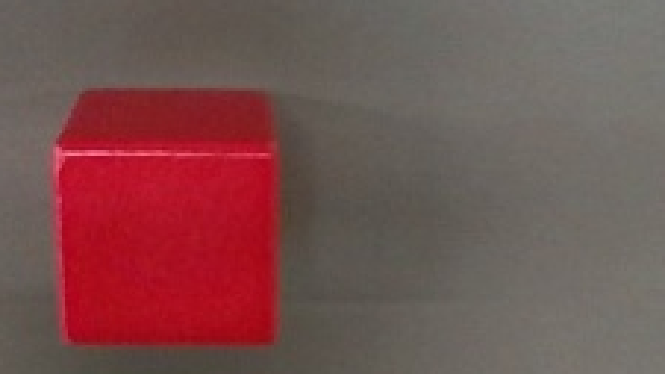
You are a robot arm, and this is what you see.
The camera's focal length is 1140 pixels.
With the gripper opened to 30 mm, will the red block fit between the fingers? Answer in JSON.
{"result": false}
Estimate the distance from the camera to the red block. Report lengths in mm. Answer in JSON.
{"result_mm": 250}
